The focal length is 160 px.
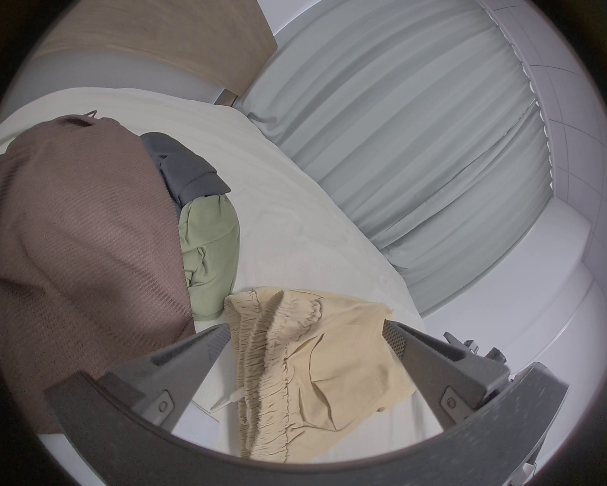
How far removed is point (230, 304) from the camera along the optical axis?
0.15 meters

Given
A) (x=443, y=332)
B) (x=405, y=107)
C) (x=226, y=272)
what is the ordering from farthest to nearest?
(x=443, y=332) → (x=405, y=107) → (x=226, y=272)

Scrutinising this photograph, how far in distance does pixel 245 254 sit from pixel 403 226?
4.145 feet

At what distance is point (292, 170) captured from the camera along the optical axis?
76.0cm

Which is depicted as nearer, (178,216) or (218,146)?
(178,216)

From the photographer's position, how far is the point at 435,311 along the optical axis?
157.8 cm

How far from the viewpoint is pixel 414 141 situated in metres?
0.82

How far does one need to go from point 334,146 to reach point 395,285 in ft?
3.09

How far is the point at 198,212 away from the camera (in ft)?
0.47

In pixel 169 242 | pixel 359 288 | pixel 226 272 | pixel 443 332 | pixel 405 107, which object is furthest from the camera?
pixel 443 332

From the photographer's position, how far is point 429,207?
1.02 metres

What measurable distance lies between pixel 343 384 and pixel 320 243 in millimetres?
327

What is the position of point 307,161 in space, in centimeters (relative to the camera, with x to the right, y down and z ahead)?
(2.4, -51.9, 97.7)

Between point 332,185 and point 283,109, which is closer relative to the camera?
point 283,109

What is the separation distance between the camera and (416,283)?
1478 millimetres

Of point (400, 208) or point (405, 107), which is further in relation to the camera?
point (400, 208)

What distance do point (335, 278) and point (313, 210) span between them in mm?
289

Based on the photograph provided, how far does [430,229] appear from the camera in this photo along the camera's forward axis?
1.13 meters

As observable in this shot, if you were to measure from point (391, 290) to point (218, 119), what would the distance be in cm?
104.2

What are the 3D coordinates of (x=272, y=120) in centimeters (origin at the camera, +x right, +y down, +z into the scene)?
(-18.5, -73.5, 82.6)

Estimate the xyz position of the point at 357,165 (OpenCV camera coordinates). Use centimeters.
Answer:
(34.9, -50.2, 96.9)

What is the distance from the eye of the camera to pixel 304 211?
0.50m

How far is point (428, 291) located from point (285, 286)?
194.2 cm
